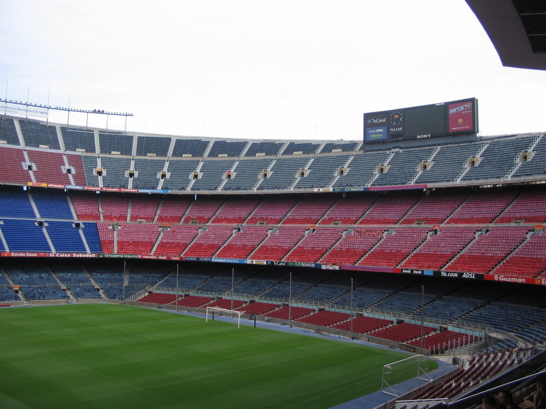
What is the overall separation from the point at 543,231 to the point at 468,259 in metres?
6.71

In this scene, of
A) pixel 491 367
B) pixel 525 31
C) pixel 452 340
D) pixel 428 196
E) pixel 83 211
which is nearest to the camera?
pixel 525 31

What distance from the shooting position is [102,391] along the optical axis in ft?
81.1

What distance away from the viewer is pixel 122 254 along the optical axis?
2404 inches

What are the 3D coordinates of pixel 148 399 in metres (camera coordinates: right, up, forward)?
(-6.13, -9.62, 23.59)

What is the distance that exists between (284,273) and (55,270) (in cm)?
2920

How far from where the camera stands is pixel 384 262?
46.9 metres

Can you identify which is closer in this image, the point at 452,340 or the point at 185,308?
the point at 452,340

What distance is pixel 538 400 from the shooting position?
31.5 ft

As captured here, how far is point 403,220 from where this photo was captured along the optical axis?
52250 millimetres

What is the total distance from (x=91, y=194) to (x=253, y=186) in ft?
79.3

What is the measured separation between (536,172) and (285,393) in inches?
1294

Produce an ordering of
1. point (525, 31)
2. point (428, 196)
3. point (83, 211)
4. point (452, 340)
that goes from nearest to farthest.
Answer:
point (525, 31) → point (452, 340) → point (428, 196) → point (83, 211)

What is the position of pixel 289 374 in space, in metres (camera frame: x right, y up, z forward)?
(0.98, -10.24, 28.80)

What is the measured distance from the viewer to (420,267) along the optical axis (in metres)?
43.8

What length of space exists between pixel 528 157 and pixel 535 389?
39.1 meters

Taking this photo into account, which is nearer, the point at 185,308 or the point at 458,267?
the point at 458,267

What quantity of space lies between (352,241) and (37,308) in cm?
3488

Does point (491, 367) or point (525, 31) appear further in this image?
point (491, 367)

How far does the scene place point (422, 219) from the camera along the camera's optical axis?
50875 millimetres

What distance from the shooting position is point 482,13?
10852 millimetres

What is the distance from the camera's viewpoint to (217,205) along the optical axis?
68375 millimetres

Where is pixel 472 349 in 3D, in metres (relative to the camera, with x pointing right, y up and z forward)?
(14.11, -10.26, 33.84)
